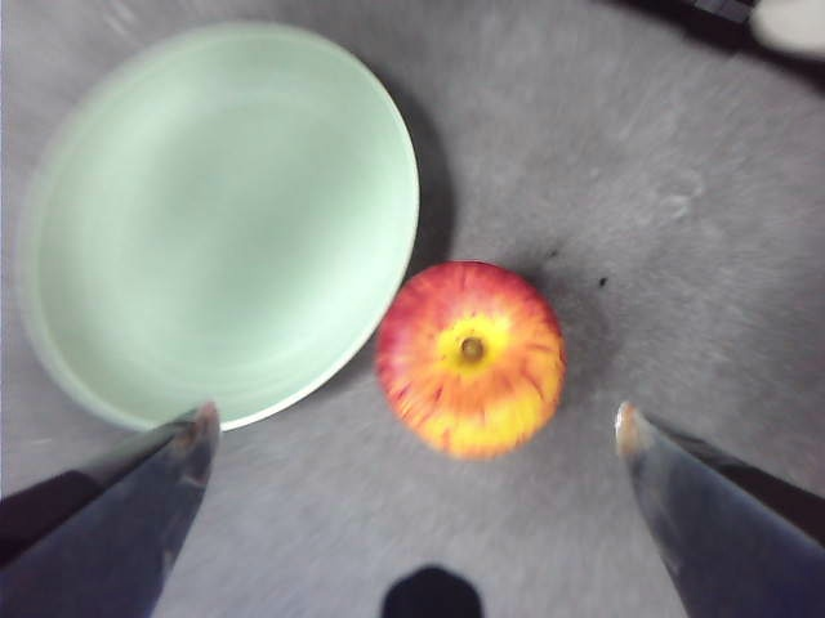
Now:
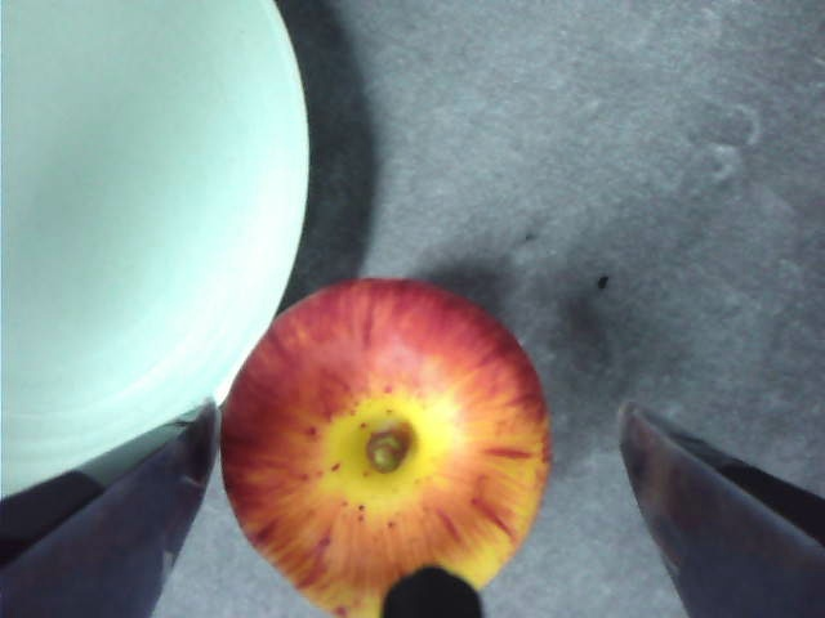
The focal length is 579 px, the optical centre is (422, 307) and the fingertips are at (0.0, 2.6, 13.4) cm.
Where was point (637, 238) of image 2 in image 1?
[624, 254]
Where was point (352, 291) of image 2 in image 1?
[453, 264]
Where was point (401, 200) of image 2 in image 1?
[470, 230]
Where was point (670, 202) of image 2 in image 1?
[645, 231]
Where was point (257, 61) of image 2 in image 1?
[387, 148]
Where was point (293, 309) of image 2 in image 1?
[420, 274]
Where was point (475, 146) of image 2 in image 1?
[518, 198]
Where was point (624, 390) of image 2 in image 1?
[617, 350]
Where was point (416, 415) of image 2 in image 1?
[488, 330]
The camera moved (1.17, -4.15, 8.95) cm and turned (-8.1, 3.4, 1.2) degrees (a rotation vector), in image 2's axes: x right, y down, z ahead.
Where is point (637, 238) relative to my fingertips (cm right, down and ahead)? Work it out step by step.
Match in image 1: (624, 254)
Lens distortion: small
With the camera's turn undone = (624, 254) rotated by (8.1, -3.4, -1.2) degrees = (588, 168)
Parallax in y = 168 − 238 = -70 px
Pixels from centre = 168 − 307 = -139 px
Depth = (focal length × move down − pixels from centre × move ahead) ÷ parallax = (579 × (-4.15) − (-139) × 8.95) ÷ (-70) = (-2402.85 − (-1244.05)) ÷ (-70) = -1158.8 ÷ (-70) = 16.6 cm
Right of the camera = (x − centre x) × depth ÷ focal length = (637 − 422) × 16.6 ÷ 579 = 6.2 cm
Down from the camera = (y − centre y) × depth ÷ focal length = (238 − 307) × 16.6 ÷ 579 = -2.0 cm
From the fingertips = (right, down, depth) − fingertips = (6.2, -2.0, 16.6) − (0.0, 2.6, 13.4) = (6.2, -4.6, 3.2) cm
If I closed now, would that point be between the fingertips? no
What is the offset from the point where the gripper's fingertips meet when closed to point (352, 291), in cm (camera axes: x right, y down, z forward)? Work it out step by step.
Match in image 1: (453, 264)
Lens distortion: small
With the camera's turn undone = (453, 264) rotated by (8.1, -3.4, -1.2) degrees = (417, 180)
Parallax in y = 180 − 291 = -111 px
Pixels from centre = 180 − 307 = -127 px
Depth = (focal length × move down − pixels from centre × move ahead) ÷ parallax = (579 × (-4.15) − (-127) × 8.95) ÷ (-111) = (-2402.85 − (-1136.65)) ÷ (-111) = -1266.2 ÷ (-111) = 11.4 cm
Right of the camera = (x − centre x) × depth ÷ focal length = (352 − 422) × 11.4 ÷ 579 = -1.4 cm
Down from the camera = (y − centre y) × depth ÷ focal length = (291 − 307) × 11.4 ÷ 579 = -0.3 cm
From the fingertips = (right, down, depth) − fingertips = (-1.4, -0.3, 11.4) − (0.0, 2.6, 13.4) = (-1.4, -2.9, -2.0) cm
If I closed now, would that point be between the fingertips? no
